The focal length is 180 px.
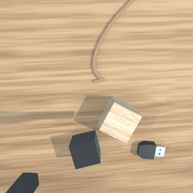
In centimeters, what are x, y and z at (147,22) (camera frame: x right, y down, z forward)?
(5.2, -7.5, 17.7)

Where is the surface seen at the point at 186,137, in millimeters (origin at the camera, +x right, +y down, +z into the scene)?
(106, 49, 202)

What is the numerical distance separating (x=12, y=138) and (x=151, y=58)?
17.1 centimetres

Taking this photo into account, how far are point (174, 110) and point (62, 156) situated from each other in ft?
0.450

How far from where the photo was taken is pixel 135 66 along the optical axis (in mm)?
187

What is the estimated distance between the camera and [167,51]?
182mm

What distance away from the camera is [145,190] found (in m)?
0.218

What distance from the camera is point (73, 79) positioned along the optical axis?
0.628 feet

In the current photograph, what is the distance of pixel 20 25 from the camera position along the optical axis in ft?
0.597

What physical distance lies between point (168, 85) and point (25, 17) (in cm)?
15.9

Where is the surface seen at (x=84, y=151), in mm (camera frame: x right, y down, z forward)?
(-11, 53, 180)

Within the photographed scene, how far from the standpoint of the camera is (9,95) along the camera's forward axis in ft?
0.646

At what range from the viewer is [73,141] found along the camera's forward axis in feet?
0.617

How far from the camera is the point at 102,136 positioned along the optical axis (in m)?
0.204

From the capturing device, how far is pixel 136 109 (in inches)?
7.43
